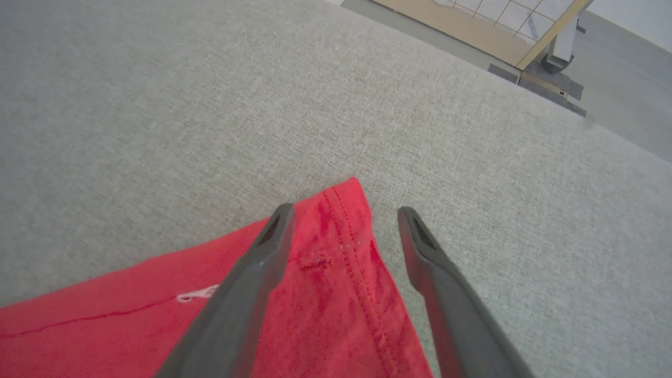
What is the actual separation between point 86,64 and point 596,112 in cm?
95.2

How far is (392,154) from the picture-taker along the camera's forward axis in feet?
0.495

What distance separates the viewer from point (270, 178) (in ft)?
0.456

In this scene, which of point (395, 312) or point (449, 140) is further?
point (449, 140)

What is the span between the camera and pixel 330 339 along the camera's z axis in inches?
4.73

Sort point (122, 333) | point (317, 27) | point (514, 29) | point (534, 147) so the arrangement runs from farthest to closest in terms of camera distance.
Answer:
point (514, 29) → point (317, 27) → point (534, 147) → point (122, 333)

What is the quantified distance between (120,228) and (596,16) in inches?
38.81

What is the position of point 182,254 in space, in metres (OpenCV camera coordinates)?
(-0.073, 0.033, 0.121)

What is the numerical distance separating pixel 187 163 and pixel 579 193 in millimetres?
230

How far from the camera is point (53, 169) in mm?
133

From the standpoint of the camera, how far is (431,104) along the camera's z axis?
168 millimetres

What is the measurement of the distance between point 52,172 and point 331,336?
0.170 m

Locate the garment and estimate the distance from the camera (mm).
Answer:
(325, 315), 124 mm

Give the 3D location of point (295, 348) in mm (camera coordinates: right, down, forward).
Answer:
(-19, 75, 118)

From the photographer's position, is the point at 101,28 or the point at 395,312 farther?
the point at 101,28

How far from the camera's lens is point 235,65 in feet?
0.543

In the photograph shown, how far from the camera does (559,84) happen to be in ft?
2.093

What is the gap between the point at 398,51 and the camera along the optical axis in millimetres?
185
